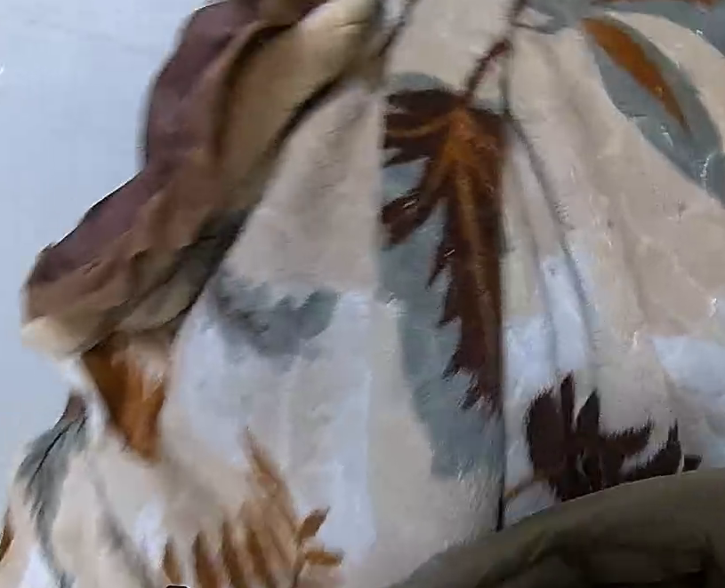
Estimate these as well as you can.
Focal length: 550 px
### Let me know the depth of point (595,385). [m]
0.177

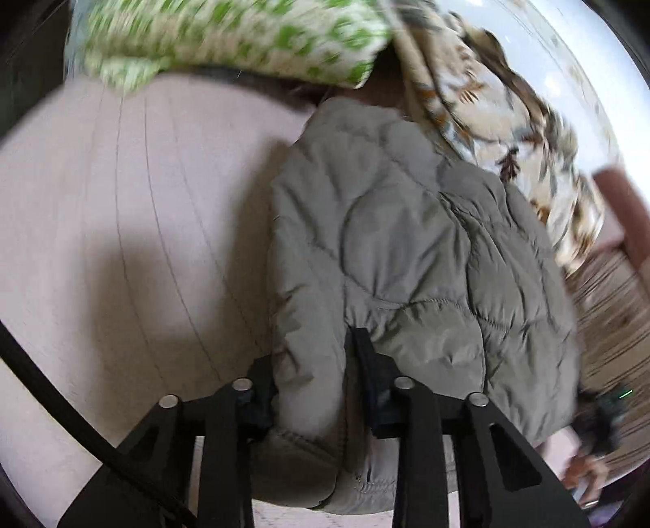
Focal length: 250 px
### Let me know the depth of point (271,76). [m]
0.323

